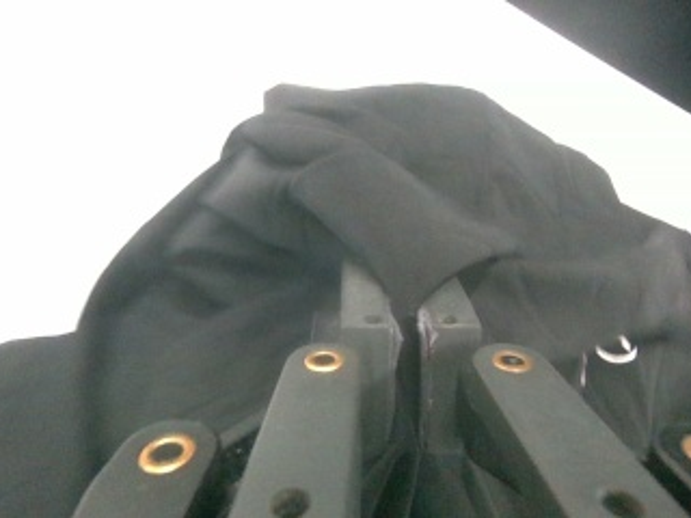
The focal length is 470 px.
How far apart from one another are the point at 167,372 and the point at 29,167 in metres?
0.12

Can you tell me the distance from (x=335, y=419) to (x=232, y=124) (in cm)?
21.7

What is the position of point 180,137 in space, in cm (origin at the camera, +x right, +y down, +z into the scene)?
(-8.2, -6.1, 23.2)

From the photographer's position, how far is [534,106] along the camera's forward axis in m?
0.35

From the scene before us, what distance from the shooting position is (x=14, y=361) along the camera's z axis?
0.13 m

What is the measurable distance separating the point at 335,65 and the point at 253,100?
74mm

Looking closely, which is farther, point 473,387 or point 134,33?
point 134,33

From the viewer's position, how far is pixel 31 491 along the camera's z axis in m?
0.10

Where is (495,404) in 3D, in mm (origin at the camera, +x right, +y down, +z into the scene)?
(20, 20, 64)

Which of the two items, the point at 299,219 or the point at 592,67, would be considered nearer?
the point at 299,219

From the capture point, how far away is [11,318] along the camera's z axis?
0.16 m

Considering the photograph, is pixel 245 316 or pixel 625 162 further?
pixel 625 162

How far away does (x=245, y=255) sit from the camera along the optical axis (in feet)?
0.53

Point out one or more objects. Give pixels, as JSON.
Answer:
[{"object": "black cloth", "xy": [396, 216]}]

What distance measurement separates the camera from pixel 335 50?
321 mm

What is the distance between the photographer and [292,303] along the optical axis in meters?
0.16

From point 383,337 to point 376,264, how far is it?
0.02 metres

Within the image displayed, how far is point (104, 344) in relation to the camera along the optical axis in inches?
5.63
